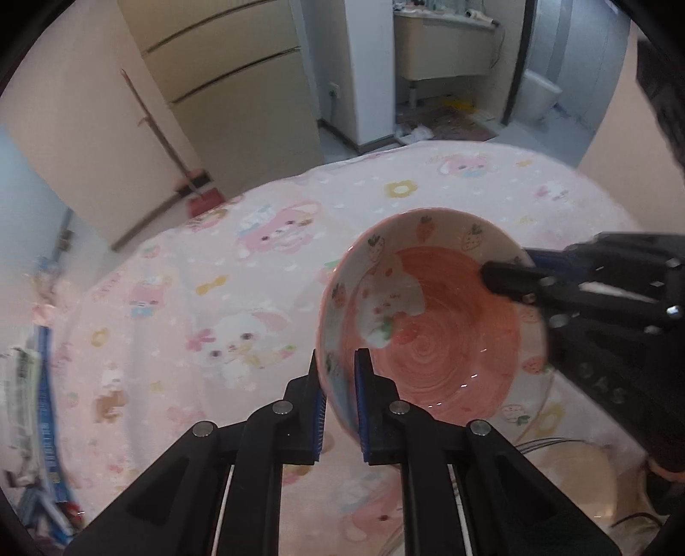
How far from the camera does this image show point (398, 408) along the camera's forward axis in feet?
0.25

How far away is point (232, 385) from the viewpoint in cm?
18.6

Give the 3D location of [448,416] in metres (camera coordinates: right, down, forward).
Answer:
(0.062, 0.075, 0.131)

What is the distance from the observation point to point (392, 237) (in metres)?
0.12

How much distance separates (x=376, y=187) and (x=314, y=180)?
6.9cm

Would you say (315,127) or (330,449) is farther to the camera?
(315,127)

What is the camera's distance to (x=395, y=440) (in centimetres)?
6.6

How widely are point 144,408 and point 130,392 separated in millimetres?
27

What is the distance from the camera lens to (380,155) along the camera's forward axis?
0.922 feet

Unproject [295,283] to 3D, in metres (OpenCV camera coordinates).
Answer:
(-0.039, -0.004, 0.220)

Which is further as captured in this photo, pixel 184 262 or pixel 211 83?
pixel 211 83

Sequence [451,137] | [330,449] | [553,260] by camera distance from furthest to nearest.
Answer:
[451,137], [330,449], [553,260]

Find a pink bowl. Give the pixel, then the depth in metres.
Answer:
[428,342], 0.152 metres

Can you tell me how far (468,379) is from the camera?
5.46 inches

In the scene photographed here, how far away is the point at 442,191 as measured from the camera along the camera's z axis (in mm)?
248

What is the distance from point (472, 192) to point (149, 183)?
5.151 feet

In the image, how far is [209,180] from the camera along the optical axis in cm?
118.2

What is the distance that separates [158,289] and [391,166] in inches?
11.46
